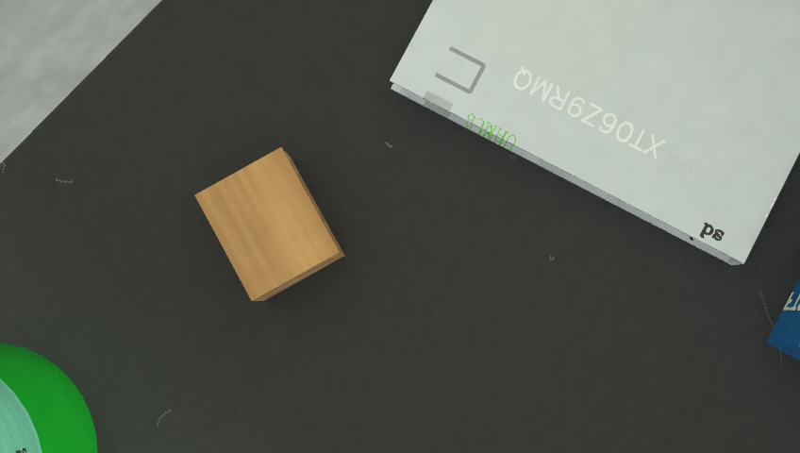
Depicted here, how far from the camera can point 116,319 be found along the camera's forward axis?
28.6 centimetres

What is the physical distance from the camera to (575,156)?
0.902 ft

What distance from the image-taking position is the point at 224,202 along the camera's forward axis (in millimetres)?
268

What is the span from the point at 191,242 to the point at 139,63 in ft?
0.21

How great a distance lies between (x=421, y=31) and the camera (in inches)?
11.02

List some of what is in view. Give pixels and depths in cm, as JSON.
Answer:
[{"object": "block", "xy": [269, 226], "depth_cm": 26.7}]

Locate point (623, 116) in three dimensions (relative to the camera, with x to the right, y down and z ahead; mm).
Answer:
(72, -36, 276)

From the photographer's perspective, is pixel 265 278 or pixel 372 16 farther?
pixel 372 16

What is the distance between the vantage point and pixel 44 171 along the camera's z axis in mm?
291

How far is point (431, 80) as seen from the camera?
0.913ft

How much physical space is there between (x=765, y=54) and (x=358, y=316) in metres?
0.16

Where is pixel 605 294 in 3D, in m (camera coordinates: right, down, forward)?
(0.068, 0.023, 0.282)

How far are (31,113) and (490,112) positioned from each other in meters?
0.67

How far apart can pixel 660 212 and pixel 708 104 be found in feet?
0.13

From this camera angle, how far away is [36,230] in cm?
28.9

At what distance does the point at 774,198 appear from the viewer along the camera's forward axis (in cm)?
27.2
